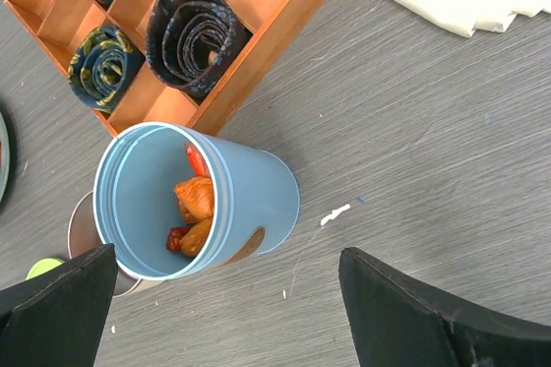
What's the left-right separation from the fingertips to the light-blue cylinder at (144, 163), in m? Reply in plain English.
Centering the tool tip on the light-blue cylinder at (144, 163) calls for a sideways translation of 0.066 meters left.
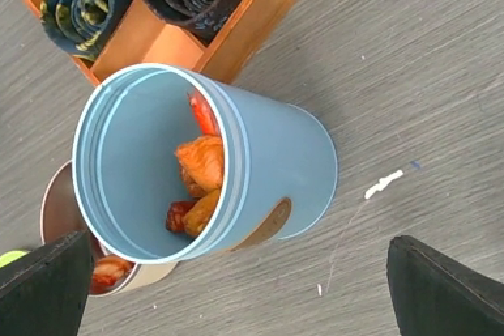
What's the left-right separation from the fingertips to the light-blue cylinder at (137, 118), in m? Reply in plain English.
Centering the tool tip on the light-blue cylinder at (137, 118) calls for a sideways translation of 0.063 meters left.
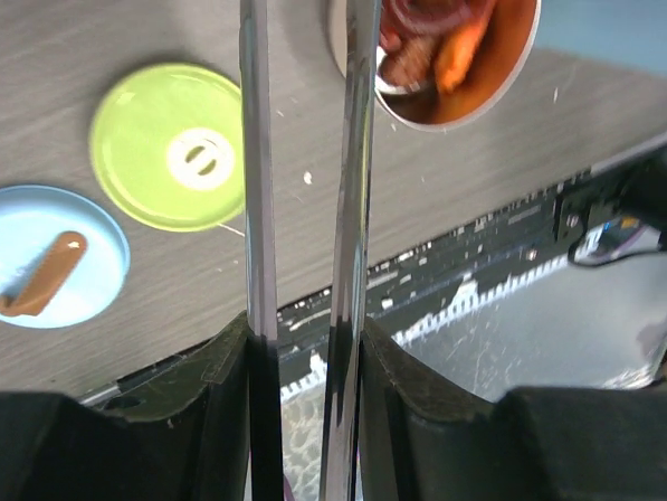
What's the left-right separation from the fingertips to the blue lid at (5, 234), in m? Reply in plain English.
Centering the tool tip on the blue lid at (5, 234) calls for a sideways translation of 0.192 meters left.
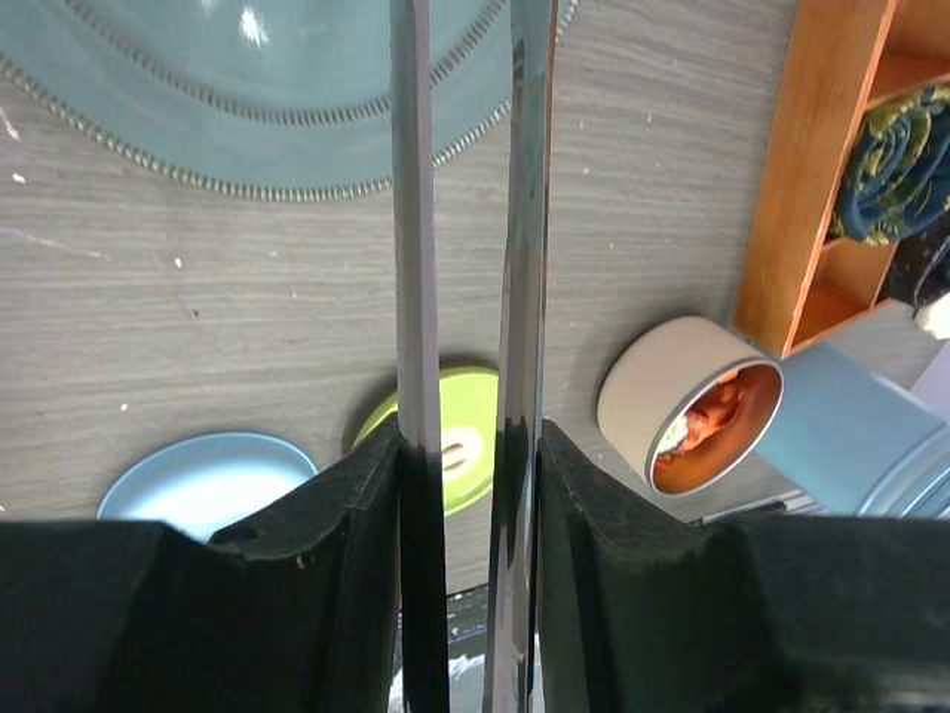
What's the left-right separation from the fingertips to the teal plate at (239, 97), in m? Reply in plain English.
Centering the tool tip on the teal plate at (239, 97) calls for a sideways translation of 0.079 meters left.
